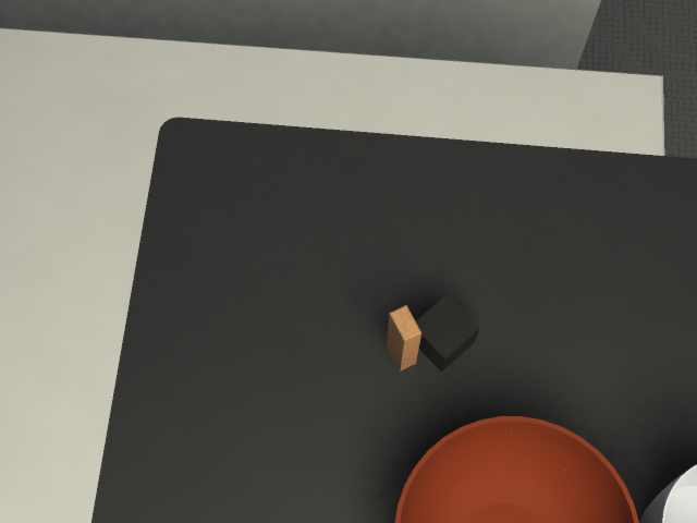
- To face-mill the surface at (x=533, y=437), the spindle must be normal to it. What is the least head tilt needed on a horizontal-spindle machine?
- 20°
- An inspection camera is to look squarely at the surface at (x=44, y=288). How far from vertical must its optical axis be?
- 0°
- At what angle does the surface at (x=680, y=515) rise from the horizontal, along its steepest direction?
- 0°
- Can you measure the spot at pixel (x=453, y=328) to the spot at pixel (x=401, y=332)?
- 0.057 metres
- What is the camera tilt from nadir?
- 21°
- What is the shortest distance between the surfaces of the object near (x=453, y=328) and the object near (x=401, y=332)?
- 0.004 metres
